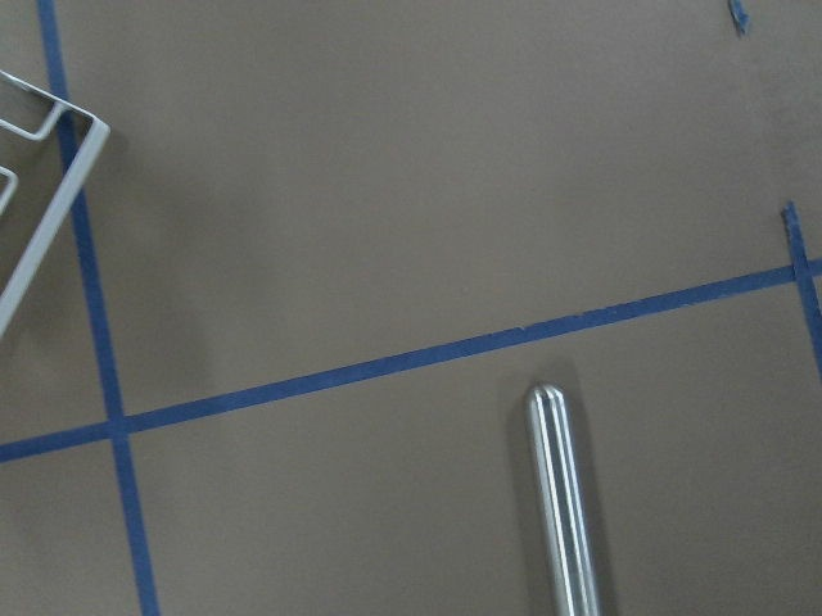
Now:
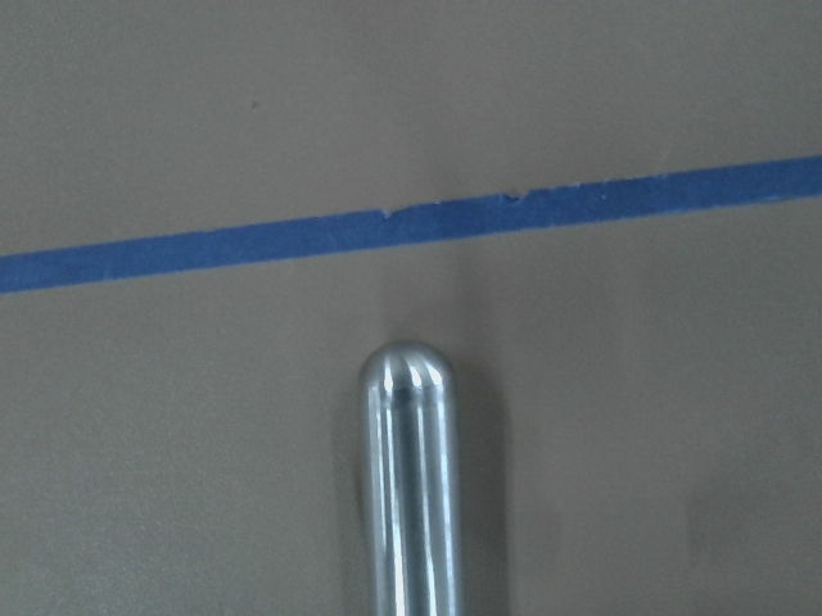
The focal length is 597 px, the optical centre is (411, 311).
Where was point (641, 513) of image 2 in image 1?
[591, 364]
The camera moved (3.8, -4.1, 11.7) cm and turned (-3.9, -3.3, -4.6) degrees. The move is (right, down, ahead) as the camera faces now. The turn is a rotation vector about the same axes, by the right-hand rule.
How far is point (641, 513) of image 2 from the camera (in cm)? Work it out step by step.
Match in image 1: (591, 364)
Lens distortion: small
Without the rotation = (591, 364) rotated by (3.9, 3.3, 4.6) degrees = (625, 340)
Shift in y = 340 − 513 = -173 px
Pixels from centre = 340 − 311 = 29 px
Depth = (focal length × move down − pixels from centre × move ahead) ÷ shift = (597 × (-4.1) − 29 × 11.7) ÷ (-173) = (-2447.7 − 339.3) ÷ (-173) = -2787 ÷ (-173) = 16.1 cm
